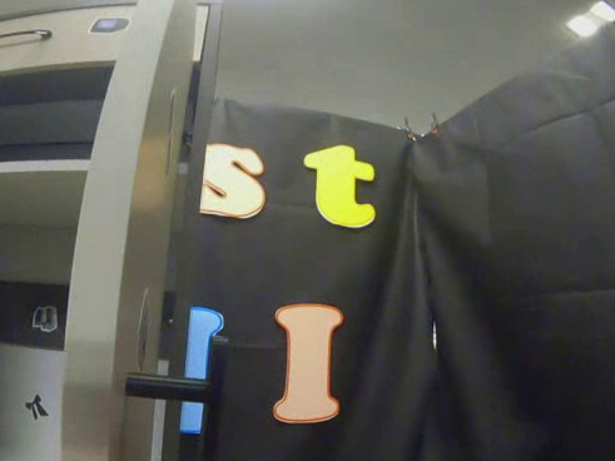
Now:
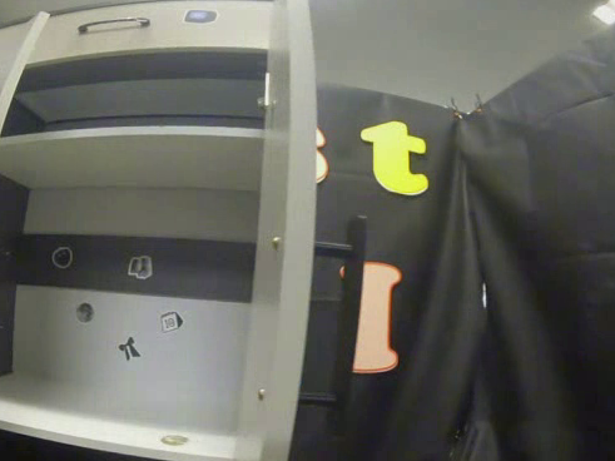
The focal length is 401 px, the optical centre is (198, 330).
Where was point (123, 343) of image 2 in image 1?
[30, 402]
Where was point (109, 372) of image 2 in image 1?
[15, 434]
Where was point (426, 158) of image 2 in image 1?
[374, 186]
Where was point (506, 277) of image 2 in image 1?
[459, 317]
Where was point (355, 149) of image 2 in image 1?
[296, 177]
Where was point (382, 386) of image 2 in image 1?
[323, 436]
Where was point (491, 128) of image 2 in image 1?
[448, 151]
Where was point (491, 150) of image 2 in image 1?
[447, 176]
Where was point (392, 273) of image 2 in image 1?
[332, 315]
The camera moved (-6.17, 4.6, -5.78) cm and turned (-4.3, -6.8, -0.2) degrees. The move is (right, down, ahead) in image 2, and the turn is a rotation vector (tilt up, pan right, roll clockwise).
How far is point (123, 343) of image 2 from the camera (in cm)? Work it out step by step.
In image 1: (30, 402)
Lens distortion: too large to triangulate
Depth ≈ 70.4 cm
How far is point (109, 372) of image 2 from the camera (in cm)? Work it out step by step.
In image 1: (15, 434)
Lens distortion: too large to triangulate
Depth ≈ 71.1 cm
